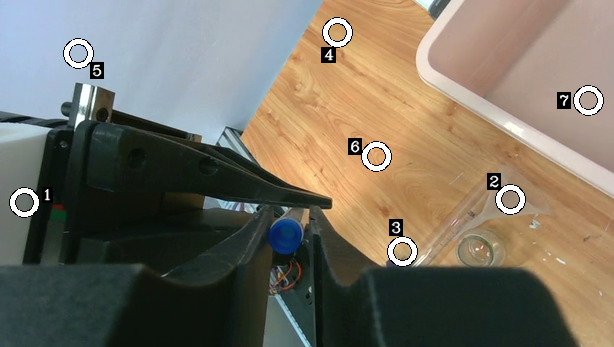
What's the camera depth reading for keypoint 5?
17.8 in.
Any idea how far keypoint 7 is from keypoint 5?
25.4 in.
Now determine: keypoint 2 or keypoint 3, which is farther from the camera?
Keypoint 3.
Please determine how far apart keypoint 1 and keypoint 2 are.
15.3 in.
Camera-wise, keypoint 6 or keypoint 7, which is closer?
Keypoint 7.
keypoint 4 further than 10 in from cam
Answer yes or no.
Yes.
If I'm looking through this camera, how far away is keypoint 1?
4.1 in.
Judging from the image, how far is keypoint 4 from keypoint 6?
9.3 in.
